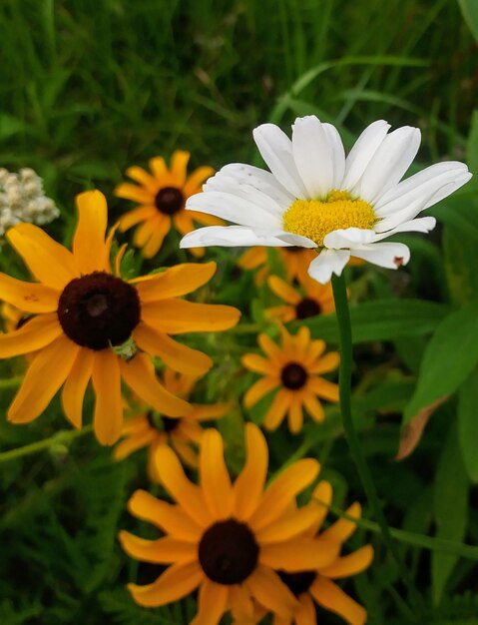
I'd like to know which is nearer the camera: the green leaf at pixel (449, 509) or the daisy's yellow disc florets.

daisy's yellow disc florets

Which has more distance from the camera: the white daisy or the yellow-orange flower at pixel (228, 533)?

yellow-orange flower

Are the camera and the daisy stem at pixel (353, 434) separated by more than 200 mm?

Yes

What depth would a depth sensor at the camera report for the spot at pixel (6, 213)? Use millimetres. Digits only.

315

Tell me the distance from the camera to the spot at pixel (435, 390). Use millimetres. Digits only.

319

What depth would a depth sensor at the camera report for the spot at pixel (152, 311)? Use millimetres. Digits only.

287

